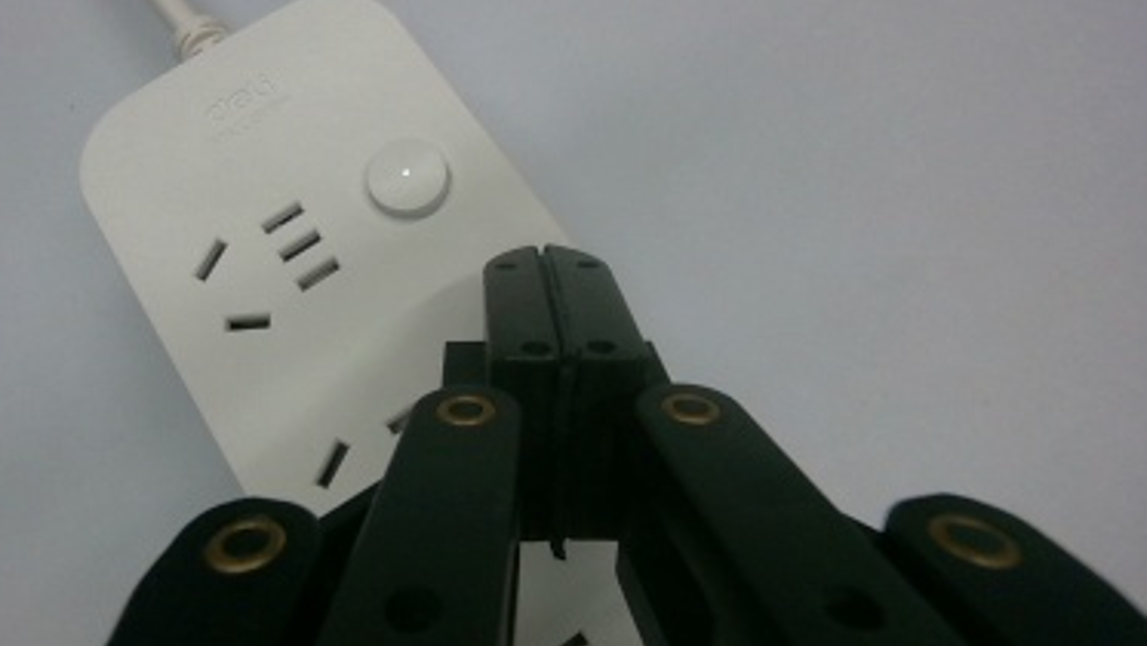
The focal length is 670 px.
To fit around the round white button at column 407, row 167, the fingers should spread 0.014 m.
